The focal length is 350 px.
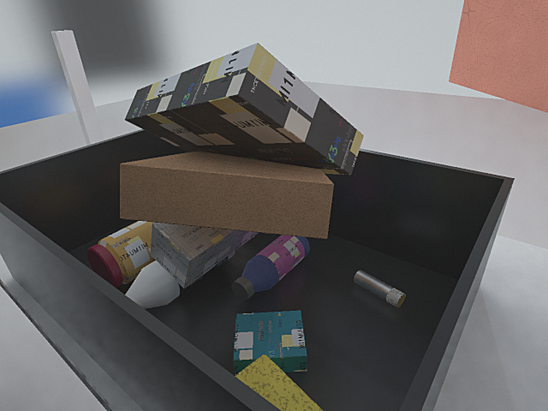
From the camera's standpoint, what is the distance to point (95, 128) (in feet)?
7.93

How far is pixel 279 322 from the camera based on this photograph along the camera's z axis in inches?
16.56

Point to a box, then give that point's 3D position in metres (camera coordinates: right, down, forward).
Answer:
(227,194), at (-0.042, -0.010, 0.311)

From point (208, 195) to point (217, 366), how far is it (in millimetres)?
147

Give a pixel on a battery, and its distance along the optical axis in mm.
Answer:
(379, 288), 476 mm

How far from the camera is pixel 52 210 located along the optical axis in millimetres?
573

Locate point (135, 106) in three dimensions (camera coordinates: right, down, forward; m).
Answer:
(-0.204, -0.146, 0.514)

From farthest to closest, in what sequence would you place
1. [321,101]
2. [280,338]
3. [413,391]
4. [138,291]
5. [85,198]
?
[85,198] > [138,291] > [280,338] > [321,101] > [413,391]

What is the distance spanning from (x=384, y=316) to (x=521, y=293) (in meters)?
0.20

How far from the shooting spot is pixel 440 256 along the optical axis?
51.2 centimetres

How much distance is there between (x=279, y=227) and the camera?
314 mm

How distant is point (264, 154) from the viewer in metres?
0.45

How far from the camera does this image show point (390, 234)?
1.805 ft

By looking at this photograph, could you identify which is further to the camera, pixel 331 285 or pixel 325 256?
pixel 325 256

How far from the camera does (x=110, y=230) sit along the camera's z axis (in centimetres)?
66.6

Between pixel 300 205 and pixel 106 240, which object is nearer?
pixel 300 205

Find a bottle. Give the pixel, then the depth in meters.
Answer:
[271, 265], 0.488 meters

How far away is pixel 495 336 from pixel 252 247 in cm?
36.7

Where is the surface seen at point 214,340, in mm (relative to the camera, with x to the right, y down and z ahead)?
(-74, 168, 435)

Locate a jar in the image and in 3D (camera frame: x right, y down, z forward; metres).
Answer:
[122,253], at (-0.215, 0.069, 0.496)

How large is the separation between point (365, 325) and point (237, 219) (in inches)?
9.57
